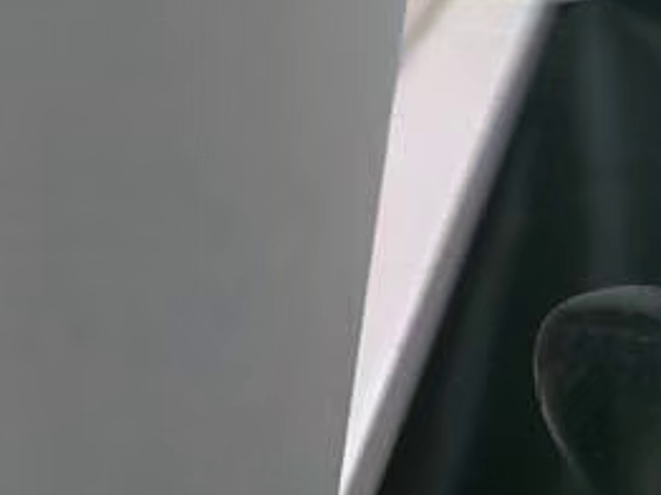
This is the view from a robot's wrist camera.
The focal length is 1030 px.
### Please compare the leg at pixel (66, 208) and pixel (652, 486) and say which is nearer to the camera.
The leg at pixel (66, 208).

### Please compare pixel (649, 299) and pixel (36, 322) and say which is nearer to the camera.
Pixel (36, 322).

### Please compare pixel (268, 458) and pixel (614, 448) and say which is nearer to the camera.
Pixel (268, 458).

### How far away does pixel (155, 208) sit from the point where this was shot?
0.052 meters.

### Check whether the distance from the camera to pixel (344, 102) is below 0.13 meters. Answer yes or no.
Yes.

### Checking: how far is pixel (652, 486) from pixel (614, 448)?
0.006 meters.

